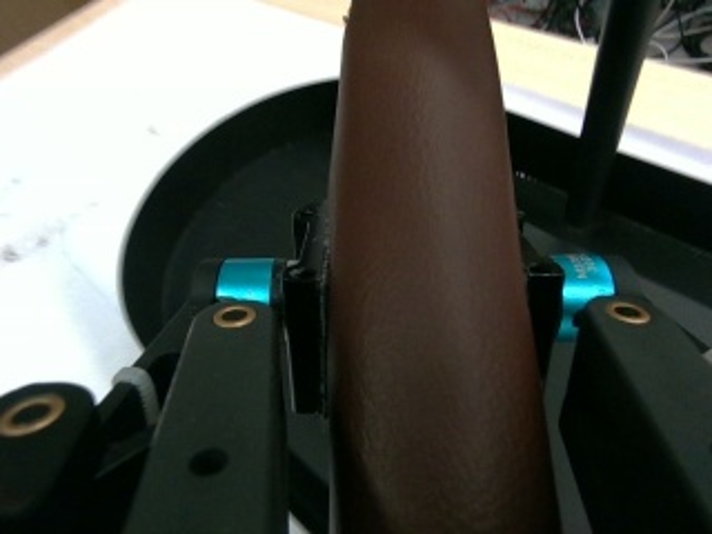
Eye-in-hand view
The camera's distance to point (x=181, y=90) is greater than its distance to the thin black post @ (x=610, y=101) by 164 millimetres.
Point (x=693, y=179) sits 152 millimetres from the camera.
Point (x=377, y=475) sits 69 millimetres from the camera.
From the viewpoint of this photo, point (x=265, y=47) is 307 millimetres away.
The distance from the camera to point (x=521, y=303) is 79 millimetres.
